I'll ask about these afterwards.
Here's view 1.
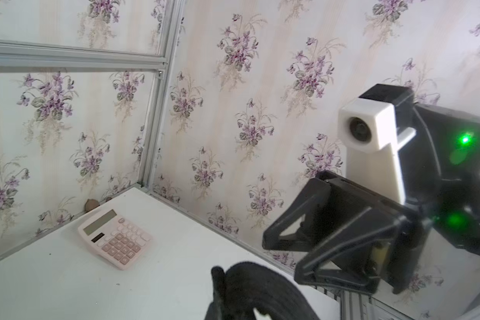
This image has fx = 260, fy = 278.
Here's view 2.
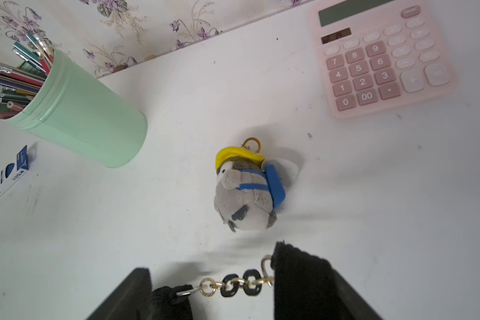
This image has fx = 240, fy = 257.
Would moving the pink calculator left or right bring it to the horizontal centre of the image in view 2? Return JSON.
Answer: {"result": "left"}
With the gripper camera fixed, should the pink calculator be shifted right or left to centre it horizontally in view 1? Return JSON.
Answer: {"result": "right"}
